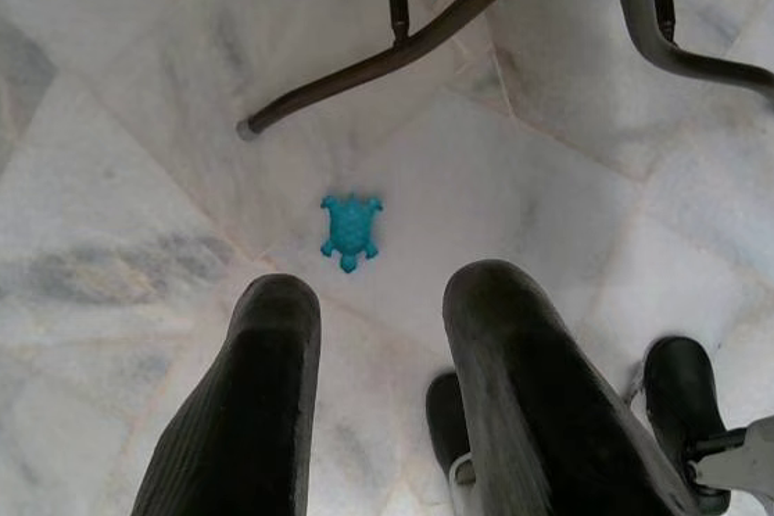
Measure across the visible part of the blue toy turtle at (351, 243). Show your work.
Real span ≈ 9.4 cm
Opposite edges: (351, 193), (351, 272)
Span in pixels = 272 - 193 = 79 px
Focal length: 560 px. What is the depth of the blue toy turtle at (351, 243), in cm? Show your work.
Depth = focal length × real span / span in pixels = 560 × 9.4 / 79 = 66.6 cm
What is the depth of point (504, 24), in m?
0.67
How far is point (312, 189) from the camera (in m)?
0.68
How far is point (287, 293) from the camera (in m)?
0.10
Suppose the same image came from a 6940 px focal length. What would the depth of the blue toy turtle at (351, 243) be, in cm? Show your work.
Depth = focal length × real span / span in pixels = 6940 × 9.4 / 79 = 825.8 cm
